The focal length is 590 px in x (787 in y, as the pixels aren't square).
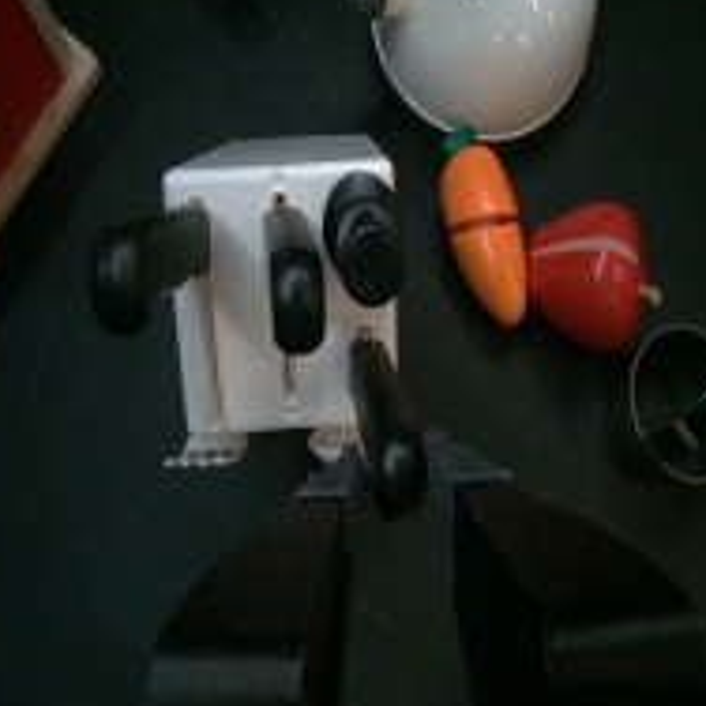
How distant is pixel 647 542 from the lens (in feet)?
0.920

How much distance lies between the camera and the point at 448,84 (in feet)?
0.978

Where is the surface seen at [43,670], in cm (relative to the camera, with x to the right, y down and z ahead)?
(-14.6, 11.2, 27.6)

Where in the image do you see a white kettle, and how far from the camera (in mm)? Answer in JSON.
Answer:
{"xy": [490, 5], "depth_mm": 277}

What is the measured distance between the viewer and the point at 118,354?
305mm

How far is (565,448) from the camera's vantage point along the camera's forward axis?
0.290 meters

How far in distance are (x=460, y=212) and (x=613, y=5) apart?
0.489 feet

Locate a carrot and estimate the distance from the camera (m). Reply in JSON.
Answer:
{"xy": [478, 223], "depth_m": 0.286}

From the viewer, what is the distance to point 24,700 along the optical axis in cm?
27.3

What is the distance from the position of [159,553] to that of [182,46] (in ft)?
0.689

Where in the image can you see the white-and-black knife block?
(279, 268)

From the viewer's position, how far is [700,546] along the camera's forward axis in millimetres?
279

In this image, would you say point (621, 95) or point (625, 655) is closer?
point (625, 655)

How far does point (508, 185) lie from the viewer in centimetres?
29.4

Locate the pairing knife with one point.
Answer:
(388, 433)

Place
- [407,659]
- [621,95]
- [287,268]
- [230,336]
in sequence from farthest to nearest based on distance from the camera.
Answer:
[621,95] → [407,659] → [230,336] → [287,268]

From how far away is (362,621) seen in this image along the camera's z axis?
0.276m

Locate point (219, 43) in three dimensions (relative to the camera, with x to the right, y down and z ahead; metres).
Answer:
(-0.075, -0.132, 0.338)

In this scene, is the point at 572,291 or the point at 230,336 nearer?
the point at 230,336

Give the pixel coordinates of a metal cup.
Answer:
(681, 399)

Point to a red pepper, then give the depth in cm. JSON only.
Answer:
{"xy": [583, 268], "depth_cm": 27.1}

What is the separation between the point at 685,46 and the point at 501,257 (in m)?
0.162

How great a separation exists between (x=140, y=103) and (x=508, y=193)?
20.4 centimetres
